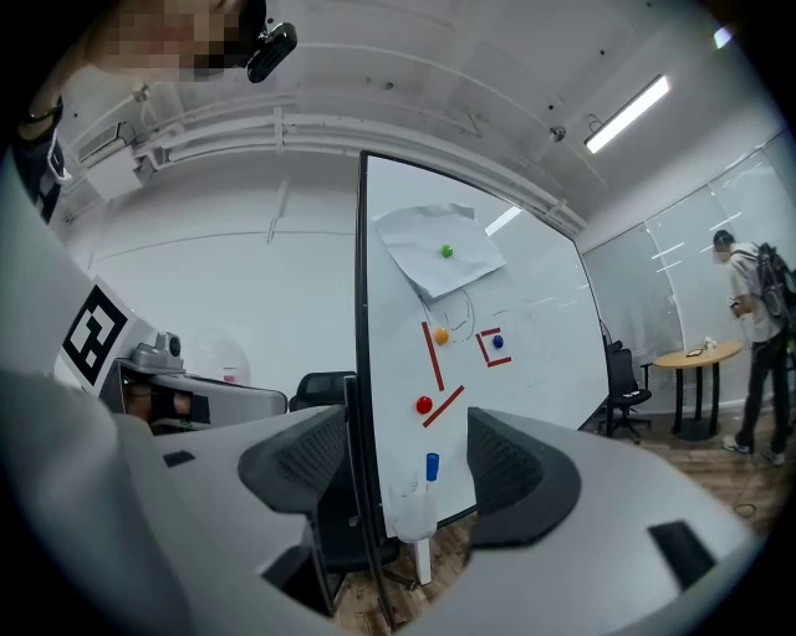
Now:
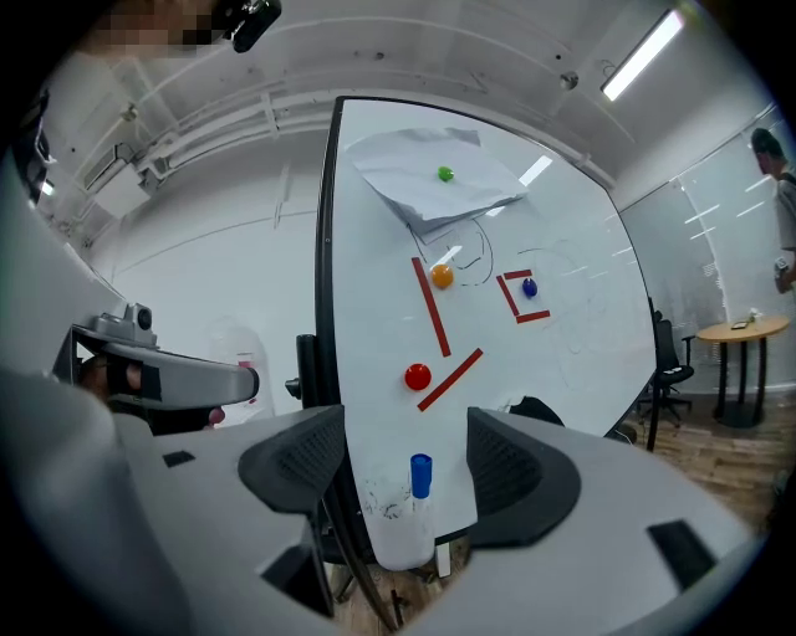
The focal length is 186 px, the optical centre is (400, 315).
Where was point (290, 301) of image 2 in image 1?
[278, 318]
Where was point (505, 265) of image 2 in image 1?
[482, 325]
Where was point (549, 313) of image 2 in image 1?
[511, 359]
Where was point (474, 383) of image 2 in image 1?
[458, 409]
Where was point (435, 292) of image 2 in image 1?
[436, 347]
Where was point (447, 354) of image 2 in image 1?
[442, 389]
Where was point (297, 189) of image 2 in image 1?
[293, 207]
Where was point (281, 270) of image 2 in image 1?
[272, 286]
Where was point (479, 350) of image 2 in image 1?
[462, 386]
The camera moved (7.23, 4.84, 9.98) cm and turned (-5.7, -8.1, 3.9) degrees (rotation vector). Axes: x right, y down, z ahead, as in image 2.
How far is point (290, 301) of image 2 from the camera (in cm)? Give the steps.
Match in image 1: (278, 318)
Lens distortion: too large to triangulate
Depth by eye ≈ 109.9 cm
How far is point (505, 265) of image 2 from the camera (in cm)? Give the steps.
Match in image 1: (482, 325)
Lens distortion: too large to triangulate
Depth by eye ≈ 26.3 cm
